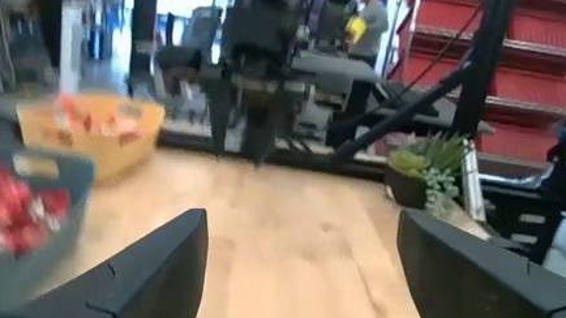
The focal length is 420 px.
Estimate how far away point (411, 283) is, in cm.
9.9
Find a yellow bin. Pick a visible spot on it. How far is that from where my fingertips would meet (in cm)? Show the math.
Where the fingertips would meet: pixel (312, 227), depth ≈ 11.0 cm
Yellow bin: pixel (118, 153), depth ≈ 56.4 cm
Forward = object depth − fingertip depth = 56.4 − 11.0 = 45.4 cm
Right of the fingertips ≈ -21.8 cm
Down from the fingertips ≈ -2.0 cm
Straight-line distance = √(forward² + right² + down²) = √(45.4² + (-21.8)² + (-2.0)²) = 50.4 cm
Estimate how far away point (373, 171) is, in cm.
77.5
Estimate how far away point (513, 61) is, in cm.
266.4
